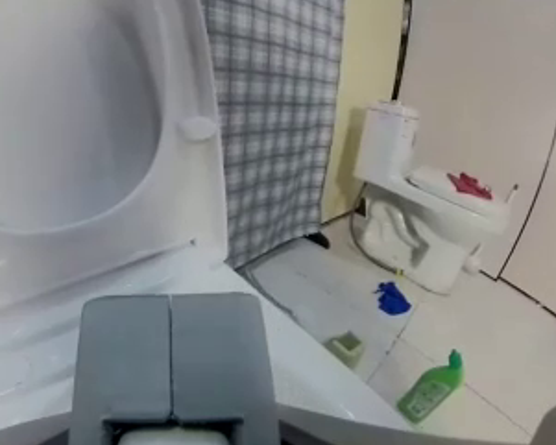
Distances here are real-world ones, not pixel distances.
d(the point at x=226, y=246, the point at x=226, y=78): 47.2 cm
nearest to cam (the point at x=226, y=246|the point at x=281, y=213): the point at x=226, y=246
the point at x=226, y=78 depth value: 64.0 cm
sensor-to-point at x=145, y=48 distance: 23.7 cm
estimated depth of the point at x=47, y=30: 18.0 cm
real distance the point at x=67, y=259 to the point at x=145, y=48: 22.6 cm
the point at x=163, y=261 vs the point at x=67, y=259 closest: the point at x=67, y=259
Euclidean distance the point at x=281, y=213 to the point at x=47, y=30: 94.0 cm
